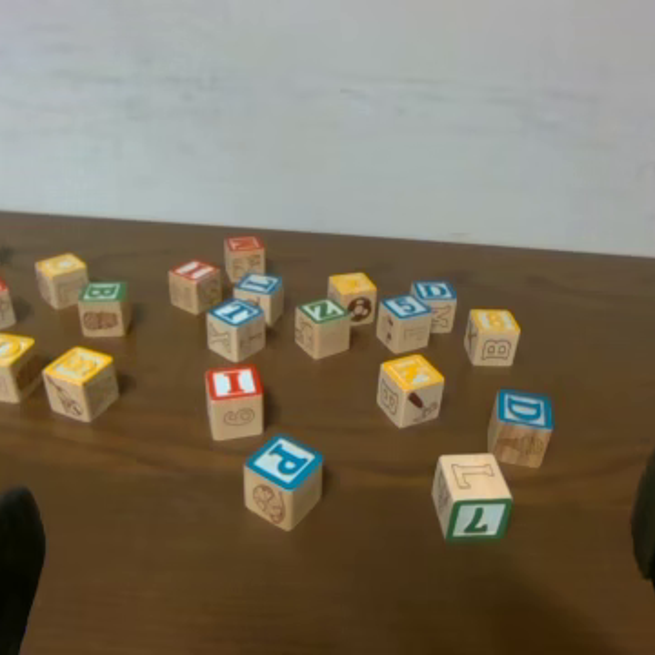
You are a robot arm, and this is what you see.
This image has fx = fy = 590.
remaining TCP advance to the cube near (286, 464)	7 in.
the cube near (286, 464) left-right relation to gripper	Left.
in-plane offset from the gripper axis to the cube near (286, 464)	Left 1 in, down 4 in.
